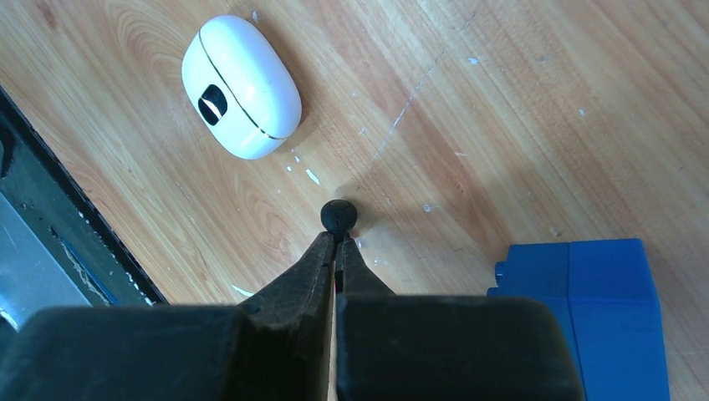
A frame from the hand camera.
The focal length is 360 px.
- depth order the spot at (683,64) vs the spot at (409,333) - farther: spot at (683,64)
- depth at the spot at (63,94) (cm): 24
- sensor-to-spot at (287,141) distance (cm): 16
